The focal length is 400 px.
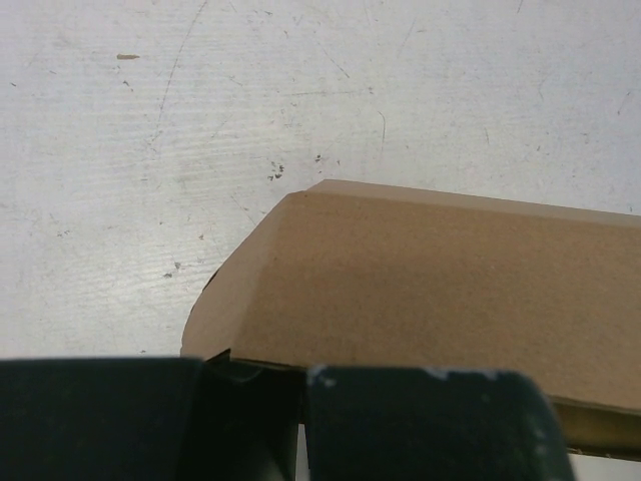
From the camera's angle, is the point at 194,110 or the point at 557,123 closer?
the point at 194,110

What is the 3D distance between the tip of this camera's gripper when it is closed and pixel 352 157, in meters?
0.113

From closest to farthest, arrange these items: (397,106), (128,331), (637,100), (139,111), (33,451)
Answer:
(33,451) < (128,331) < (139,111) < (397,106) < (637,100)

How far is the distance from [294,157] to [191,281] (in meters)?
0.091

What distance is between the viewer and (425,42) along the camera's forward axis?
0.847 ft

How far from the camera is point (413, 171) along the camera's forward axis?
238 millimetres

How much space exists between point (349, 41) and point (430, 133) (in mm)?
79

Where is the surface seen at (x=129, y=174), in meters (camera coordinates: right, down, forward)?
(-0.104, -0.039, 0.216)

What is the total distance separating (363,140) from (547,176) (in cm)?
12.2

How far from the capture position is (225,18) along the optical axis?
243 millimetres

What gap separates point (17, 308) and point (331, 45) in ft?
0.756

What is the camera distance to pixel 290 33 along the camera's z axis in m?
0.246

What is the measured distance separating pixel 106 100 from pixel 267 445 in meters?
0.227

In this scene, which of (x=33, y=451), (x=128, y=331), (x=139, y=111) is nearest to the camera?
(x=33, y=451)

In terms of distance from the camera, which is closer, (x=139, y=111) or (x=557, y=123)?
(x=139, y=111)

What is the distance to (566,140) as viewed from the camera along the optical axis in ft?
0.844

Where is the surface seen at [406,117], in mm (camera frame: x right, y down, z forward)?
(55, -79, 245)

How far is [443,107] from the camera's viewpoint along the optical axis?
0.250m

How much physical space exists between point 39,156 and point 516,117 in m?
0.287

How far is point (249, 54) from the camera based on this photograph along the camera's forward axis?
24.0 cm

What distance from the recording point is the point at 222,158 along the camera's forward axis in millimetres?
224

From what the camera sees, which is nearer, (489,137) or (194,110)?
(194,110)

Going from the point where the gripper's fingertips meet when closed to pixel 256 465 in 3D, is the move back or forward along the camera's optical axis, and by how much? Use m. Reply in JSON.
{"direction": "back", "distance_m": 0.087}

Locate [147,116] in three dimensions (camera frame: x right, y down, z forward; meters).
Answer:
(-0.098, -0.073, 0.224)

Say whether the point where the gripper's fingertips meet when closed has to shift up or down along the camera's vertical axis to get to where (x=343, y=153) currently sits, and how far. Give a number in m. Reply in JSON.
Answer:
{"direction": "up", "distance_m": 0.071}

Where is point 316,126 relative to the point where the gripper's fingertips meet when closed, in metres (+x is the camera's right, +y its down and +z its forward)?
(0.004, -0.088, 0.087)

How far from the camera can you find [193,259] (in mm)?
211
